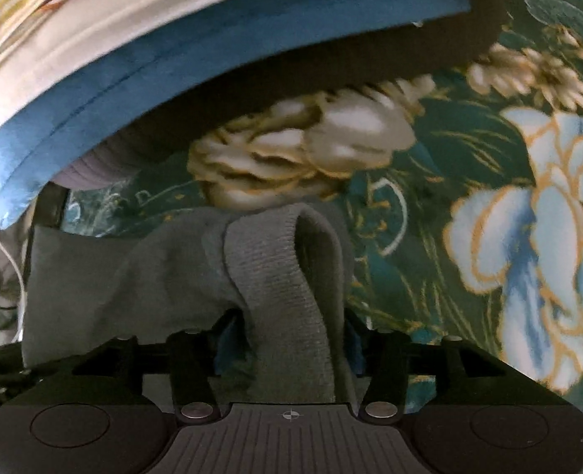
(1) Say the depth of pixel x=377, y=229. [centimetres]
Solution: 18.2
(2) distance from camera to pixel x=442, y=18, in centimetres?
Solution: 13.9
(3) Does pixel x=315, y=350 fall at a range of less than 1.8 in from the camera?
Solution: nope
